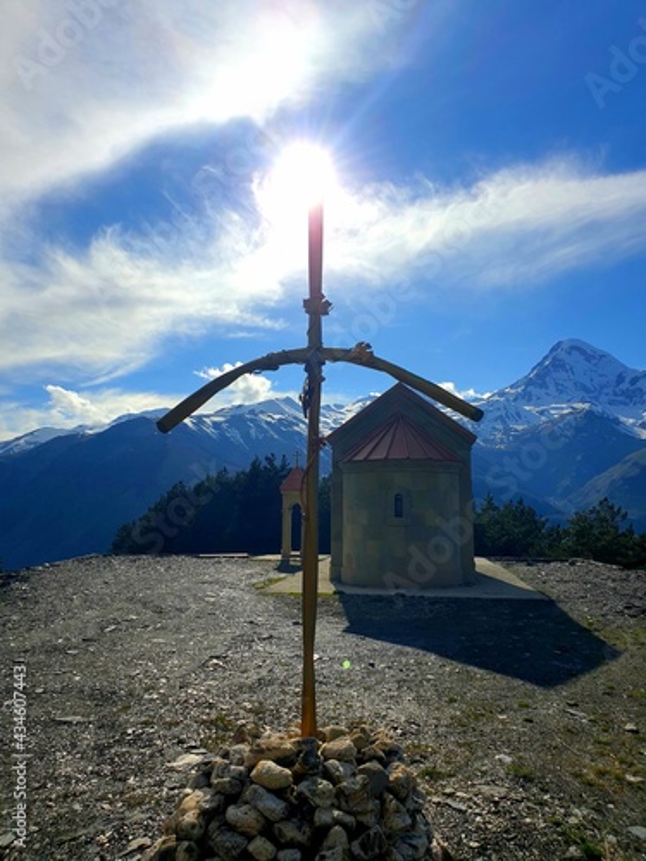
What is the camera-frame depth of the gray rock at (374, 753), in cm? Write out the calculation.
Opposite edges: (362, 756), (385, 756)
Actual size parallel to the image plane ~ 23.9 cm
Apparent size = 385 - 362 = 23 px
Focal length ~ 550 px
Distance from the camera = focal length * actual size / apparent size = 550 * 23.9 / 23 = 571.5 cm
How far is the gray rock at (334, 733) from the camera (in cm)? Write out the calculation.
Opposite edges: (321, 739), (347, 731)
Actual size parallel to the image plane ~ 29.7 cm
Apparent size = sqrt((347 - 321)**2 + (739 - 731)**2) = 27 px
Distance from the camera = focal length * actual size / apparent size = 550 * 29.7 / 27 = 605.0 cm
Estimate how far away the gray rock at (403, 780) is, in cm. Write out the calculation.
Opposite edges: (401, 764), (401, 800)
Actual size parallel to the image plane ~ 36.3 cm
Apparent size = 800 - 764 = 36 px
Distance from the camera = focal length * actual size / apparent size = 550 * 36.3 / 36 = 554.6 cm
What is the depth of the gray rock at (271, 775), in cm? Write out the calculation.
Opposite edges: (254, 767), (290, 785)
Actual size parallel to the image plane ~ 37.3 cm
Apparent size = sqrt((290 - 254)**2 + (785 - 767)**2) = 40 px
Distance from the camera = focal length * actual size / apparent size = 550 * 37.3 / 40 = 512.9 cm
